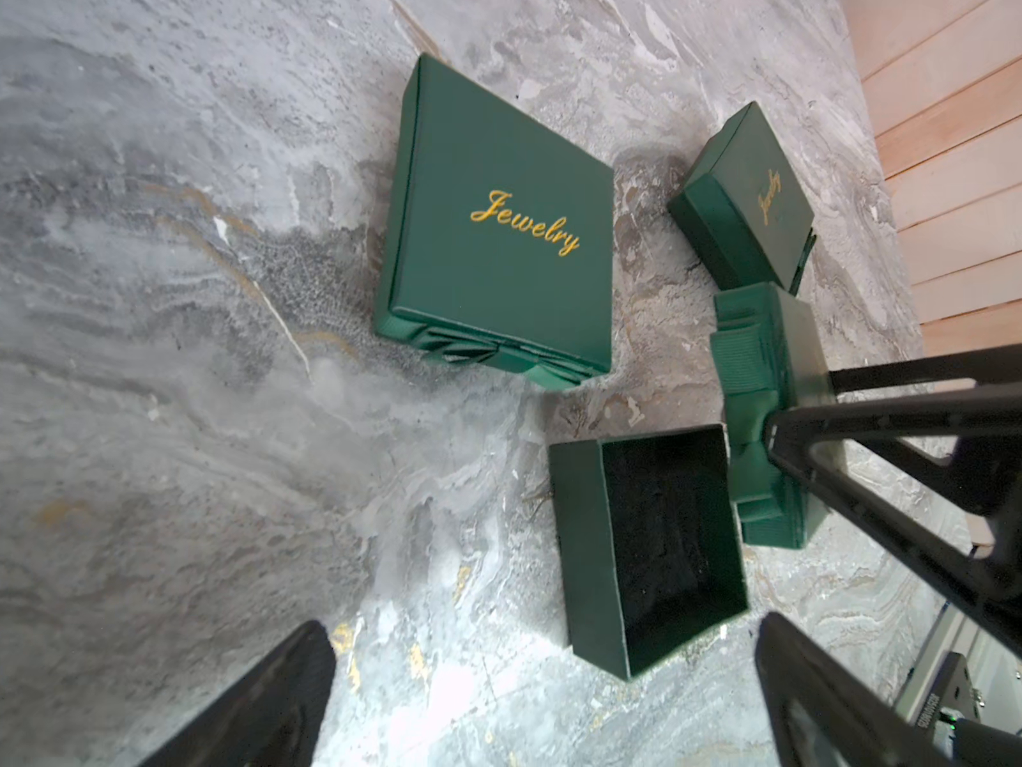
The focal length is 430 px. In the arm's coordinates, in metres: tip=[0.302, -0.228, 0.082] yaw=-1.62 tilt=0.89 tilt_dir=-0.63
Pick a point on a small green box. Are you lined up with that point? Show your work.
Small green box: pixel (739, 209)
Where the gripper would land if it went straight down: (434, 588)
Offset right in the picture ≈ 0.147 m
Offset up in the picture ≈ 0.172 m
Picture right, in the arm's axes = (cos(yaw), sin(yaw)) = (cos(-1.62), sin(-1.62)) = (-0.049, -0.999)
Picture up, in the arm's axes = (-sin(yaw), cos(yaw)) = (0.999, -0.049)
Move = offset right · picture right + offset up · picture up = 0.147 · (-0.049, -0.999) + 0.172 · (0.999, -0.049) = (0.165, -0.155) m
Goal = tip + move = (0.302, -0.228) + (0.165, -0.155) = (0.467, -0.383) m
Length of the move = √(0.165² + (-0.155)²) = 0.226 m
Lined up (within 0.02 m)? 0.226 ≥ 0.02, so no
